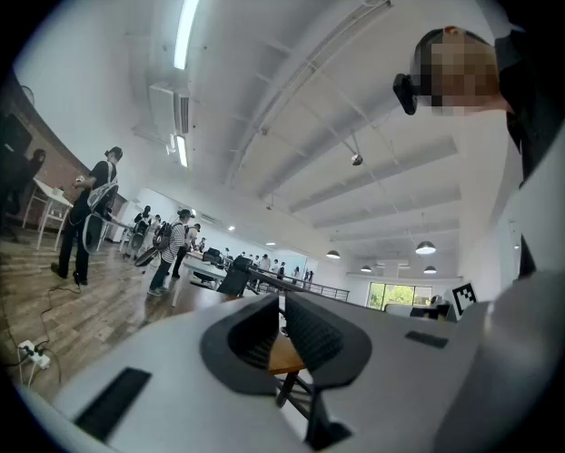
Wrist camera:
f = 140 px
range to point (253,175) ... 391 cm
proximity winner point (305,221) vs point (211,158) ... point (211,158)
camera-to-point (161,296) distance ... 174 cm
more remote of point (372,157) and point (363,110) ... point (372,157)
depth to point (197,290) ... 94 cm
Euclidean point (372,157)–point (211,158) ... 411 cm
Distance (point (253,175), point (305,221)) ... 299 cm
